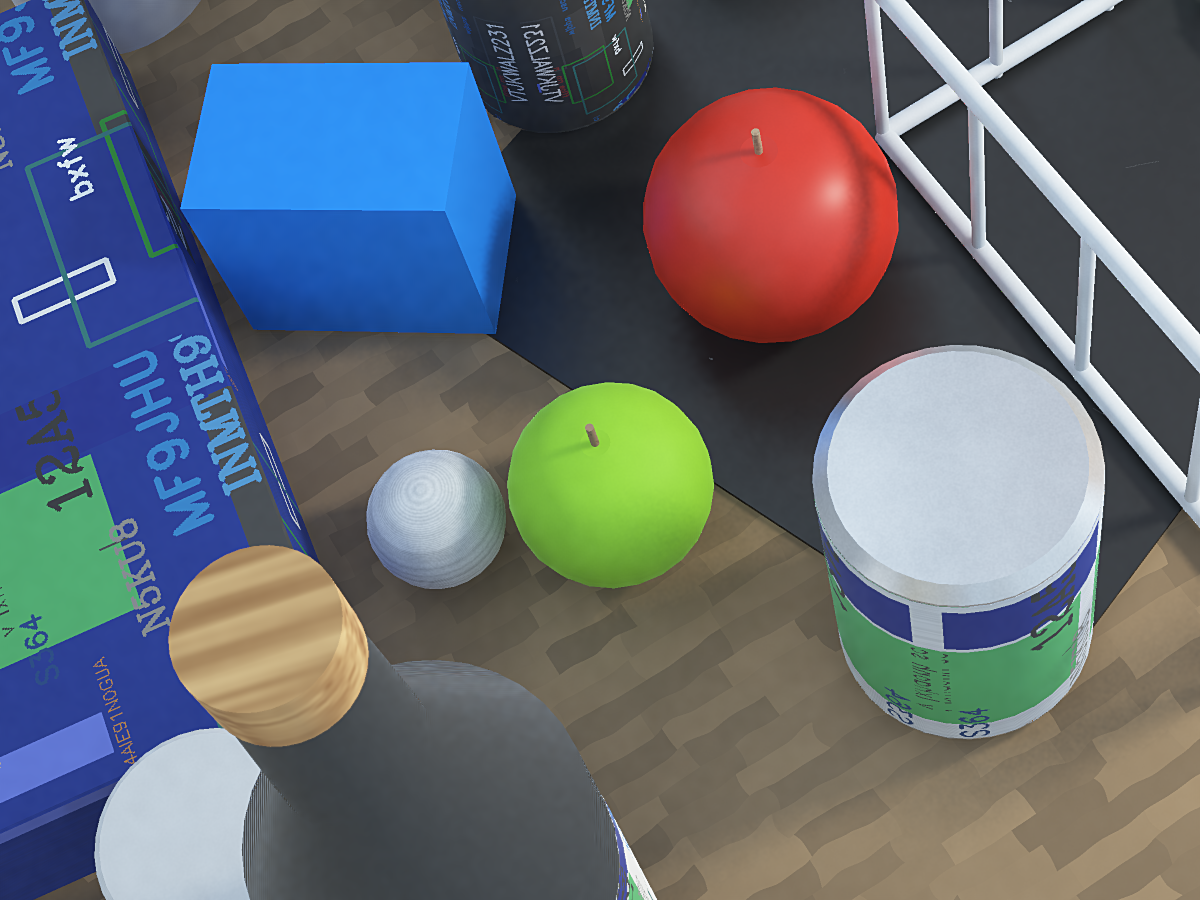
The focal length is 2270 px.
The ball located at 436,519 — depth (centimetres)? -> About 67.5 cm.
How far from the camera would you say the bottle located at 386,754 is (centimetres)? -> About 40.9 cm.
Looking at this photo, is the block located at 352,196 or the can located at 961,537 farther from where the picture was taken? -> The block.
